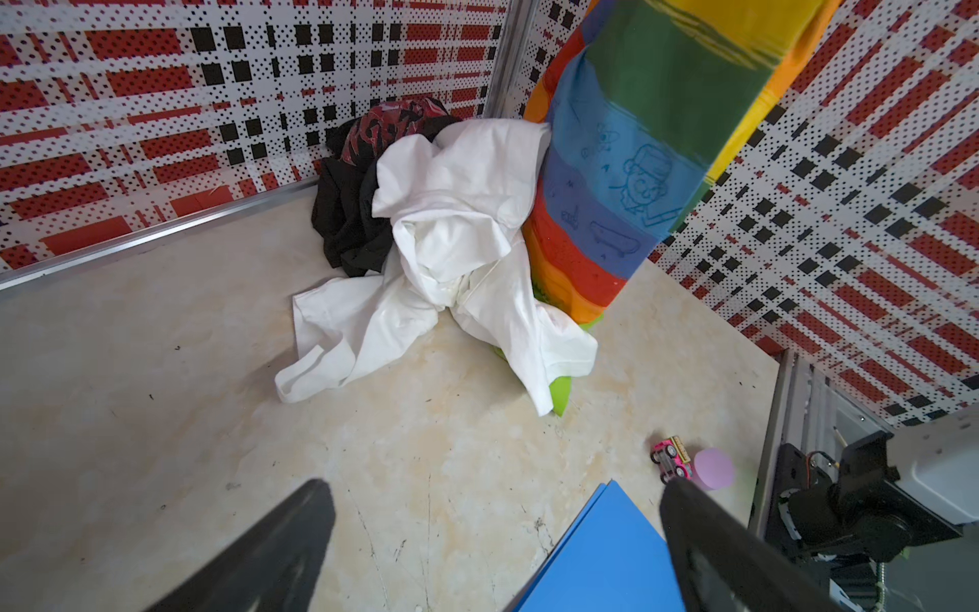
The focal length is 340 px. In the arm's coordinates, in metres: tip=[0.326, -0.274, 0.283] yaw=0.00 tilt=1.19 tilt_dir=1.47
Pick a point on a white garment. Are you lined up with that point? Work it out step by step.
White garment: pixel (454, 194)
Going straight down, the gripper lands at: (414, 581)
Gap right in the picture ≈ -0.014 m (measured parallel to the ground, though from here the point appears right of the landing spot)
Gap up in the picture ≈ 0.285 m
Picture right, in the arm's axes = (cos(yaw), sin(yaw)) = (cos(0.00), sin(0.00)) = (1.000, 0.000)
Picture up, in the arm's axes = (-sin(yaw), cos(yaw)) = (0.000, 1.000)
Move = gap right × picture right + gap up × picture up = -0.014 × (1.000, 0.000) + 0.285 × (0.000, 1.000) = (-0.014, 0.285) m
New position = tip + move = (0.326, -0.274) + (-0.014, 0.285) = (0.312, 0.011) m
Distance to move = √((-0.014)² + 0.285²) = 0.285 m
Lined up (within 0.02 m)? 0.285 ≥ 0.02, so no
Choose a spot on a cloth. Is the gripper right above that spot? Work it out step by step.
Cloth: pixel (358, 240)
Going straight down, the gripper lands at: (414, 581)
Gap right in the picture ≈ -0.118 m
Gap up in the picture ≈ 0.312 m
Picture right, in the arm's axes = (cos(yaw), sin(yaw)) = (cos(0.00), sin(0.00)) = (1.000, 0.000)
Picture up, in the arm's axes = (-sin(yaw), cos(yaw)) = (0.000, 1.000)
Move = gap right × picture right + gap up × picture up = -0.118 × (1.000, 0.000) + 0.312 × (0.000, 1.000) = (-0.118, 0.312) m
New position = tip + move = (0.326, -0.274) + (-0.118, 0.312) = (0.208, 0.038) m
Distance to move = √((-0.118)² + 0.312²) = 0.334 m
Lined up (within 0.02 m)? 0.334 ≥ 0.02, so no
